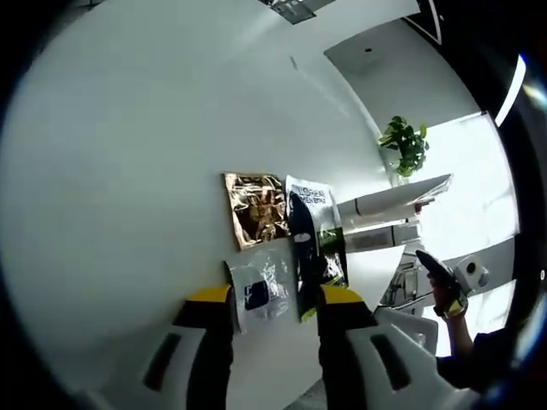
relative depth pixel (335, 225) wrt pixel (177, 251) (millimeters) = 139
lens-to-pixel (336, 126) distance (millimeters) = 389
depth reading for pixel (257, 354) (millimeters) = 119
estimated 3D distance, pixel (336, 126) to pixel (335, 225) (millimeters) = 270
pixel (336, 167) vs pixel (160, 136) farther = pixel (336, 167)
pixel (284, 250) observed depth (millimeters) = 170
